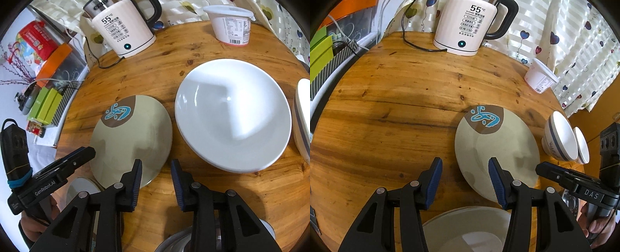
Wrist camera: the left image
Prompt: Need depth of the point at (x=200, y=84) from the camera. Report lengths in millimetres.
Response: 102 millimetres

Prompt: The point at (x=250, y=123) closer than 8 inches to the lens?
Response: yes

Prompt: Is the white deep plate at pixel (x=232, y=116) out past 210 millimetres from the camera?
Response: no

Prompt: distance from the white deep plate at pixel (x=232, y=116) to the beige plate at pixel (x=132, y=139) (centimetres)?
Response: 13.7 centimetres

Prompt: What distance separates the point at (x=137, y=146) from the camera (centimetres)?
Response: 16.3 centimetres

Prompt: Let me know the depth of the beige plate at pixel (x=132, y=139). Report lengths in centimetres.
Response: 17.2 centimetres

